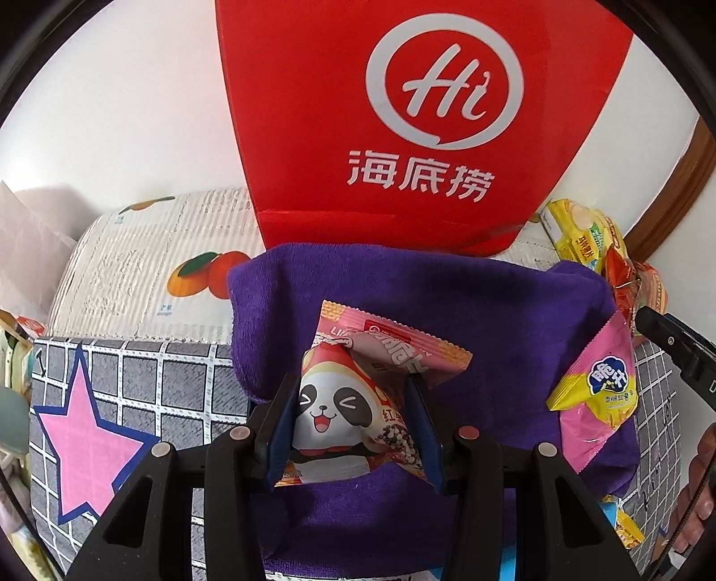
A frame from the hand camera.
A string stretched from point (334, 259) to the panda packet at (353, 402) would measure 118 mm.
Between the panda packet at (353, 402) and point (193, 223), the one more in the foreground is the panda packet at (353, 402).
Point (459, 154) sits 137 mm from the camera.
The estimated distance from point (193, 223) to point (459, 154) is 251 mm.
From where the picture was taken, point (334, 259) is about 187 mm away.
